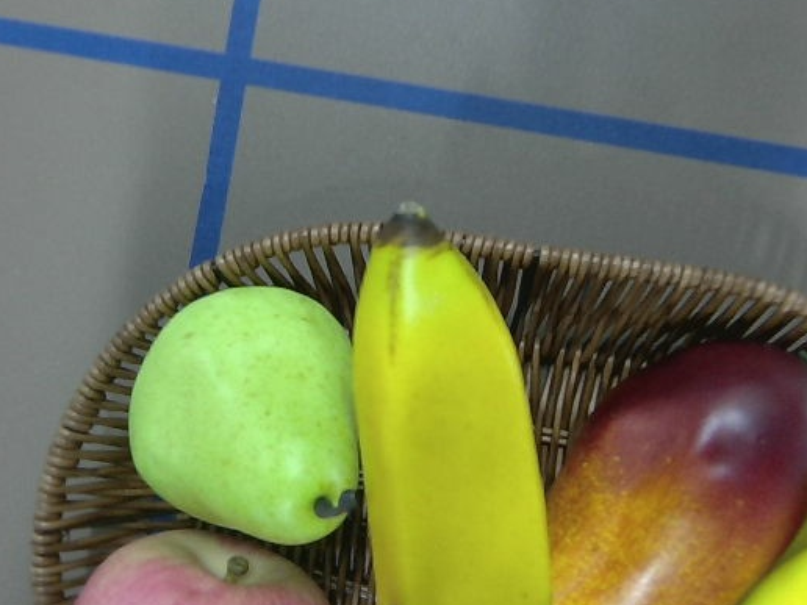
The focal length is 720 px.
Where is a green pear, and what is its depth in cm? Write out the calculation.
Pixel: (241, 411)
Edges: (243, 288), (243, 532)
Apparent size = 532 − 288 = 244 px
True size ≈ 7.2 cm
Depth = focal length × true size / apparent size = 720 × 7.2 / 244 = 21.2 cm
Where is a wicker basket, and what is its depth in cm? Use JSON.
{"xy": [591, 318], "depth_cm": 24.6}
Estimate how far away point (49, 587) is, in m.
0.24
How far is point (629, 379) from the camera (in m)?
0.24
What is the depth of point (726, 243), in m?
0.28
